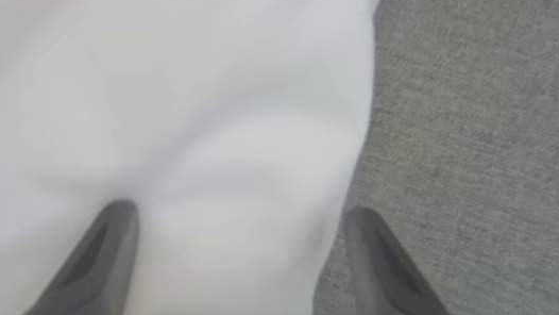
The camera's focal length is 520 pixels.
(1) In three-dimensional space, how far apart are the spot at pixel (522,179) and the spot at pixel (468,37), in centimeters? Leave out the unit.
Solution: 4
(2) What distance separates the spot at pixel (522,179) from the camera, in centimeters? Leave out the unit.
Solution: 13
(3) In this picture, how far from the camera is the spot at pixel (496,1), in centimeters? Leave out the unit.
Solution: 14
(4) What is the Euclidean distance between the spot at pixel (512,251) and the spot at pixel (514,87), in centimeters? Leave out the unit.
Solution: 4
